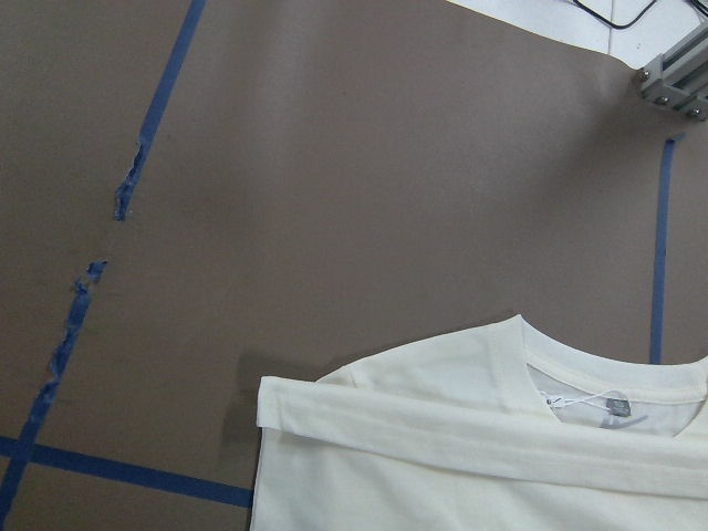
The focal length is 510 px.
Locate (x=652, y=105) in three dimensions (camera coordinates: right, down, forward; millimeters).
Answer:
(259, -142, 447)

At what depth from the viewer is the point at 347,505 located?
0.313m

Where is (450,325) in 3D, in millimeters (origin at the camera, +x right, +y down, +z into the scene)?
(67, 40, 358)

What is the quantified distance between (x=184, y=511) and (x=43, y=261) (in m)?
0.172

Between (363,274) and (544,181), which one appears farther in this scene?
(544,181)

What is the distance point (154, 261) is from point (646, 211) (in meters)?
0.379

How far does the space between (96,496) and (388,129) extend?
0.998 feet

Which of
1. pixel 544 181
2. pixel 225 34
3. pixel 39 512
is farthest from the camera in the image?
pixel 544 181

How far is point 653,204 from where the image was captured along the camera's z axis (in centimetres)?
42.2

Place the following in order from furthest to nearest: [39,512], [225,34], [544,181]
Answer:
[544,181]
[225,34]
[39,512]

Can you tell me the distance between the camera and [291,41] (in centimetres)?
38.7

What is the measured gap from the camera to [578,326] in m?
0.380

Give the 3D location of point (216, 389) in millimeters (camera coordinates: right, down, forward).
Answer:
(-85, 75, 316)

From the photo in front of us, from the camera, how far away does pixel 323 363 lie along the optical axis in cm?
33.5

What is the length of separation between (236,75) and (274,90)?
2.9cm

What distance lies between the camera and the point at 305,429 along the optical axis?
319 millimetres

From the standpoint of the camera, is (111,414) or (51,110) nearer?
(111,414)

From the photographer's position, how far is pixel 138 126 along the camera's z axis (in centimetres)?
34.6

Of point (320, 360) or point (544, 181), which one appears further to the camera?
point (544, 181)

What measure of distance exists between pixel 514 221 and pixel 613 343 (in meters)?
0.116

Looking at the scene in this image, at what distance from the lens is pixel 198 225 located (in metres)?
0.339

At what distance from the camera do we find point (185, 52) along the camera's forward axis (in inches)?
14.41

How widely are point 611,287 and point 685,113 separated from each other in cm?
18.8
